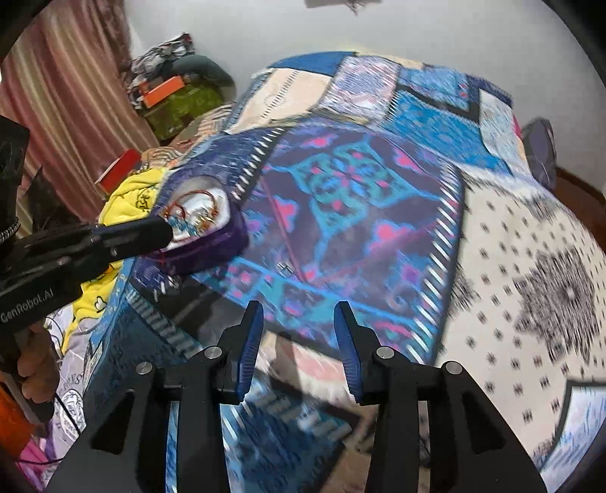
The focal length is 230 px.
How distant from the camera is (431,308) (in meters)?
0.139

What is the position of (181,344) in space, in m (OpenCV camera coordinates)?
(-0.084, 0.070, 0.149)

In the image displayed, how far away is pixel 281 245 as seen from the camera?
0.627ft

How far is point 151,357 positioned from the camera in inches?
5.58

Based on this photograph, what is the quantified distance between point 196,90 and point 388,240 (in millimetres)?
1724

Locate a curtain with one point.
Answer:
[76, 95]

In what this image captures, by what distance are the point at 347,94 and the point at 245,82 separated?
51.82 inches

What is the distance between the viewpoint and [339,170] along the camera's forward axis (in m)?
0.201

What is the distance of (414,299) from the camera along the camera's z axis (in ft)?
0.479

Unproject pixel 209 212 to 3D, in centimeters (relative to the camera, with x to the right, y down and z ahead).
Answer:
(-7.9, -3.5, 20.1)

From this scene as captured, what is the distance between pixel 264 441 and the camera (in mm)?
105

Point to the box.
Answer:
(205,231)

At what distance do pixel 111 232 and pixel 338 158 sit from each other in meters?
0.196

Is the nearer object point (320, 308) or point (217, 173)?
point (320, 308)

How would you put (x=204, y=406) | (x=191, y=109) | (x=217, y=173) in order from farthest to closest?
(x=191, y=109) → (x=217, y=173) → (x=204, y=406)

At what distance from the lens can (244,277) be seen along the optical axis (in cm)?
18.2

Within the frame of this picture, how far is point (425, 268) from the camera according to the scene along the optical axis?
0.497ft

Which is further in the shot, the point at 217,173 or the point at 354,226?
the point at 217,173

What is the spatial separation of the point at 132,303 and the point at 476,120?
2.340 ft
